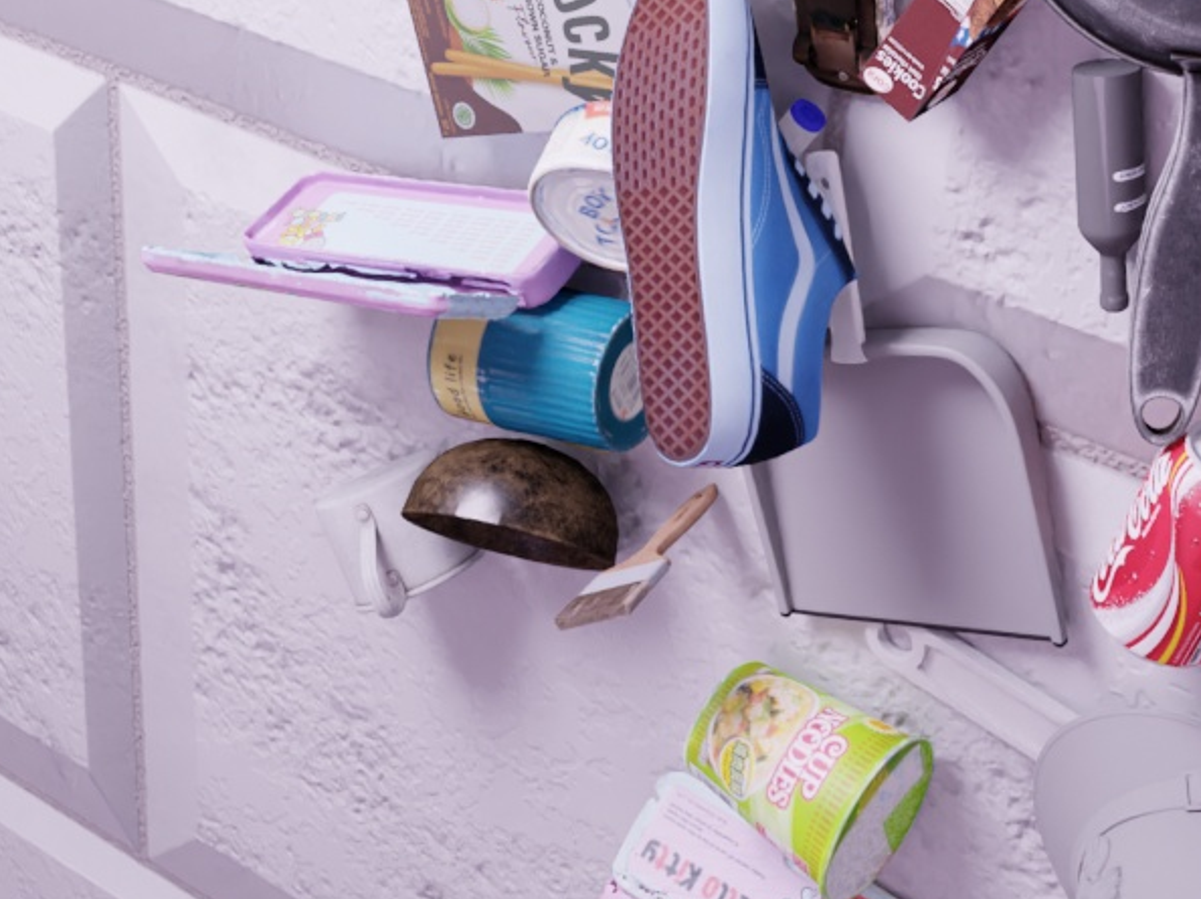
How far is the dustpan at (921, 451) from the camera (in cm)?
91.7
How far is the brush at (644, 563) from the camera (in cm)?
95.2
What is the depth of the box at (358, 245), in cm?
98.7
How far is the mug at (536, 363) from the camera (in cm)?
100.1
